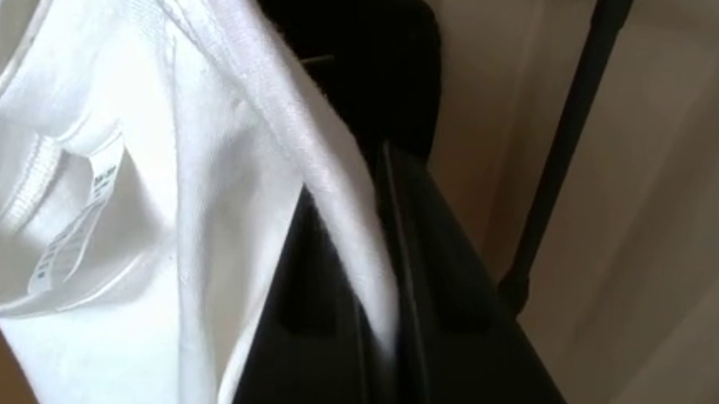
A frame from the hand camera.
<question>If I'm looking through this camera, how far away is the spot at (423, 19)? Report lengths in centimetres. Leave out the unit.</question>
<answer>74.2</answer>
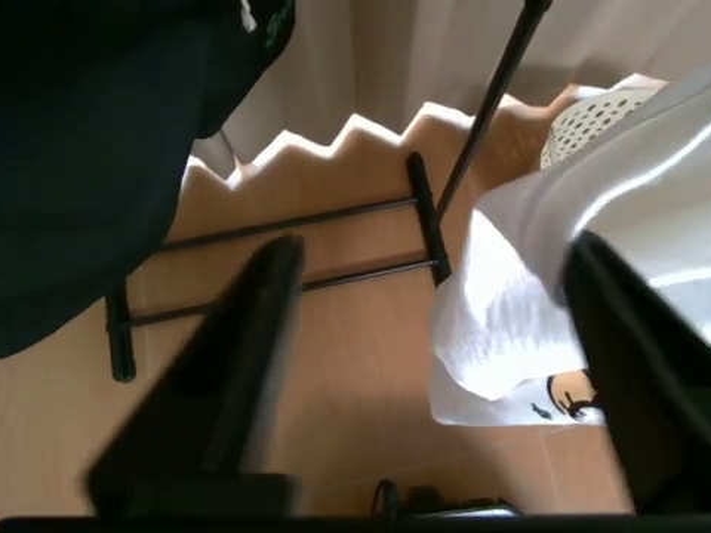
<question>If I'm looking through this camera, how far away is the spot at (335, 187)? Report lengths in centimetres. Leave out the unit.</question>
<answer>122.2</answer>
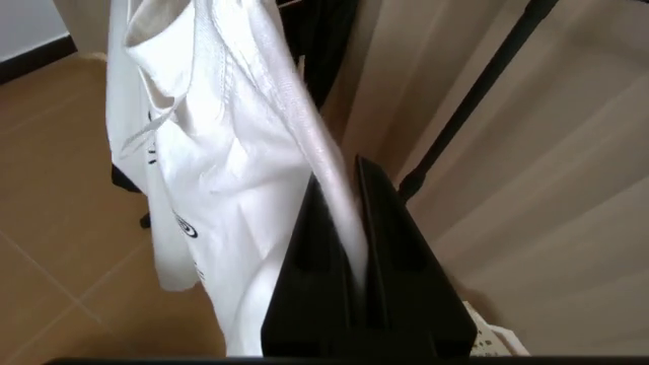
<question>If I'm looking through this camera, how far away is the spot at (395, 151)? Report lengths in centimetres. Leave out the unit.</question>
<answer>100.5</answer>
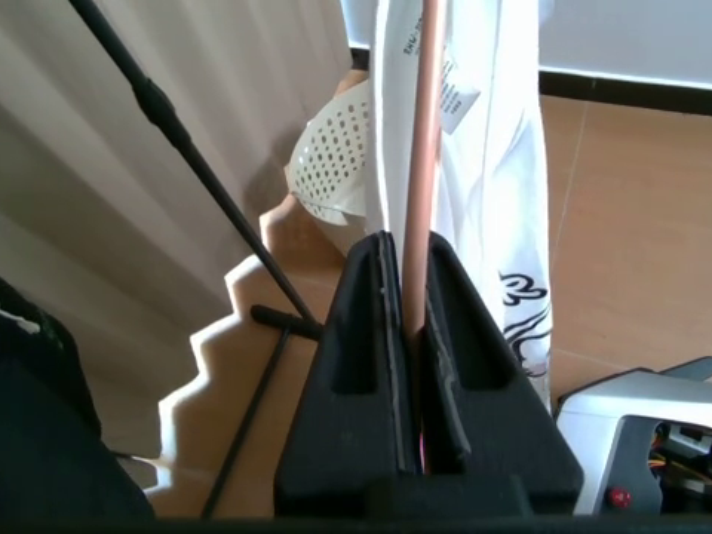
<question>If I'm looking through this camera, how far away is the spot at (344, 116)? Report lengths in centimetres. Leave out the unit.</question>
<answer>123.2</answer>
